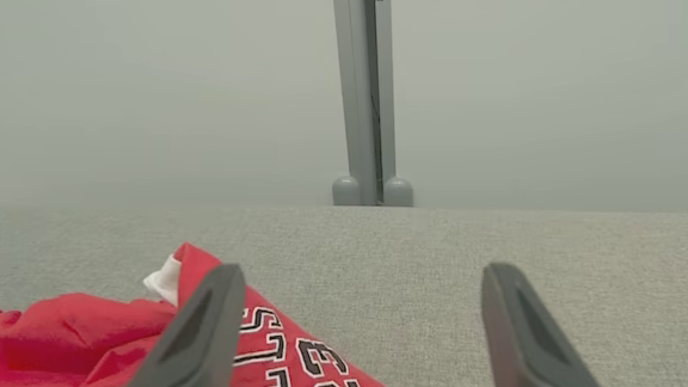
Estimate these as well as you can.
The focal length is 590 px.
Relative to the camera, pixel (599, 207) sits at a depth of 76.6 centimetres.
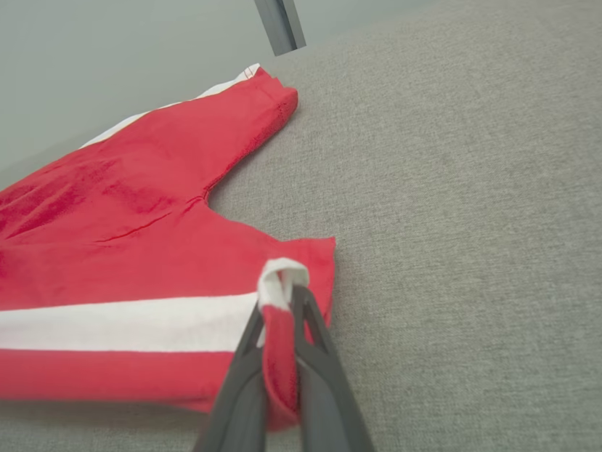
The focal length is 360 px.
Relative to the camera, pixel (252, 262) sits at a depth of 17.5 centimetres.
